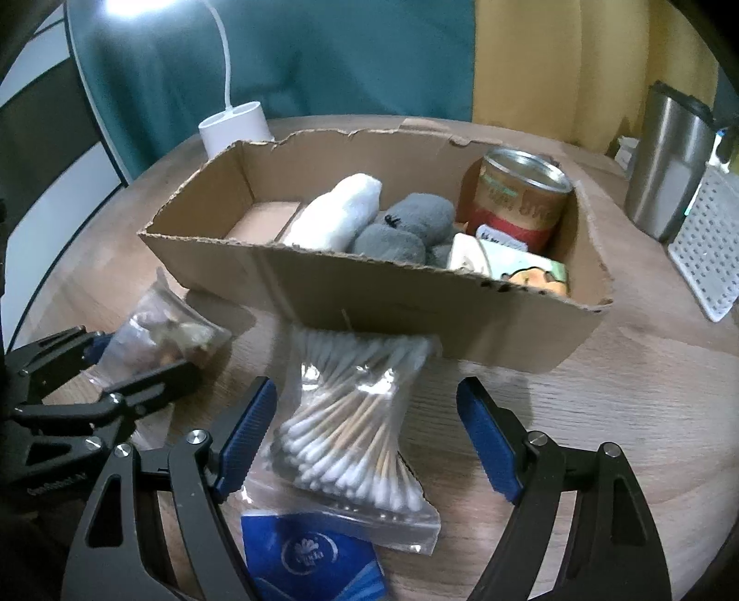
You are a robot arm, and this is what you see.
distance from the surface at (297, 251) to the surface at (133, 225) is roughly 14 inches
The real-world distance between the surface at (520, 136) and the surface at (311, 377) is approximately 17 inches.
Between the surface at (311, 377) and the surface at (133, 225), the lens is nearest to the surface at (311, 377).
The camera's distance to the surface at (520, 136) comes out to 13 inches.
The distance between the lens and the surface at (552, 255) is 6 inches.
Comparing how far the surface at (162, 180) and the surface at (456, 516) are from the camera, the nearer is the surface at (456, 516).
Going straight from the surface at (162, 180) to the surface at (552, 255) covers 21 inches.
